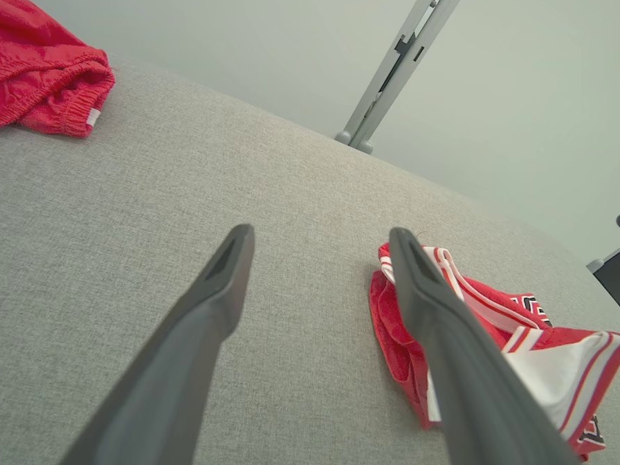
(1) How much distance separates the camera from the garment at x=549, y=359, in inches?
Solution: 9.0 in.
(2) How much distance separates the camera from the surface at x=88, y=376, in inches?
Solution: 7.2 in.
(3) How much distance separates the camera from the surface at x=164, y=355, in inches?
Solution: 2.5 in.
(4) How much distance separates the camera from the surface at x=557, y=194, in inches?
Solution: 39.7 in.
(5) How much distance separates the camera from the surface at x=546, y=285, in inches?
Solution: 18.7 in.
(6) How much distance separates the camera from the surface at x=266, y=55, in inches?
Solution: 29.6 in.
